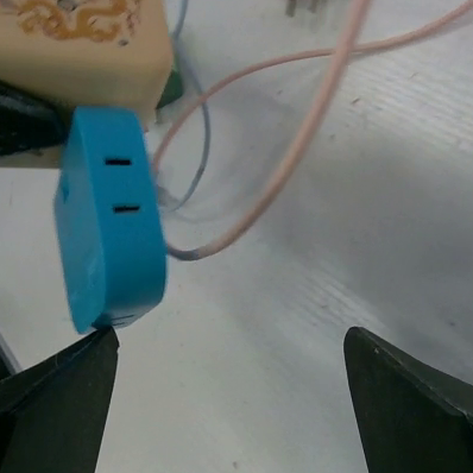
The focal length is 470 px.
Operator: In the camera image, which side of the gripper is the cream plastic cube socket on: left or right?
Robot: Left.
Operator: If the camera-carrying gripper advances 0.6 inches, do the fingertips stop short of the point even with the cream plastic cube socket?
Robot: Yes.
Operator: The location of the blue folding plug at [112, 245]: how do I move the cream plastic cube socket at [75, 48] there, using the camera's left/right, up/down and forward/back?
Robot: 0 inches to the right, 2 inches down and 0 inches back.
